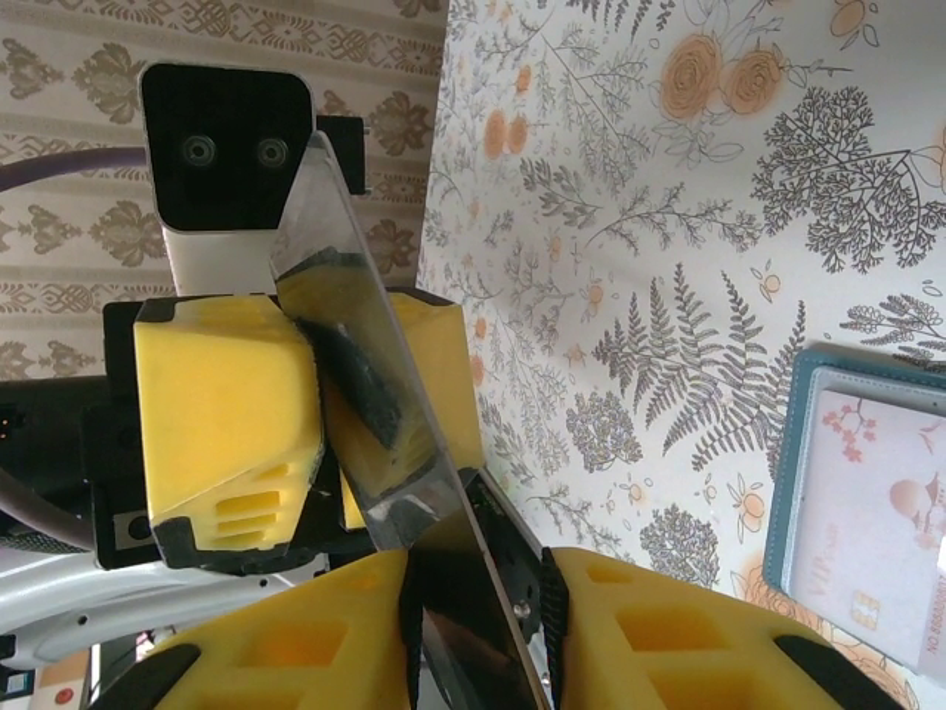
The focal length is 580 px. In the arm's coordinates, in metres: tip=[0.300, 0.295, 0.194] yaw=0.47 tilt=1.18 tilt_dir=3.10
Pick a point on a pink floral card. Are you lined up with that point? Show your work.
Pink floral card: at (872, 503)
Going straight down, the gripper lands at: (484, 574)
Gap right in the picture: about -0.039 m (measured parallel to the ground, though from here the point appears right of the landing spot)
Gap up in the picture: about -0.015 m (measured parallel to the ground, though from here the point appears above the landing spot)
Picture right, in the arm's axes = (cos(yaw), sin(yaw)) = (cos(0.47), sin(0.47)) = (0.892, 0.453)
Picture up, in the arm's axes = (-sin(yaw), cos(yaw)) = (-0.453, 0.892)
Move = gap right * picture right + gap up * picture up = -0.039 * (0.892, 0.453) + (-0.015) * (-0.453, 0.892) = (-0.028, -0.031) m
New position = tip + move = (0.300, 0.295) + (-0.028, -0.031) = (0.272, 0.264) m
Distance to move = sqrt((-0.028)^2 + (-0.031)^2) = 0.042 m
Lined up (within 0.02 m)? 0.042 >= 0.02, so no
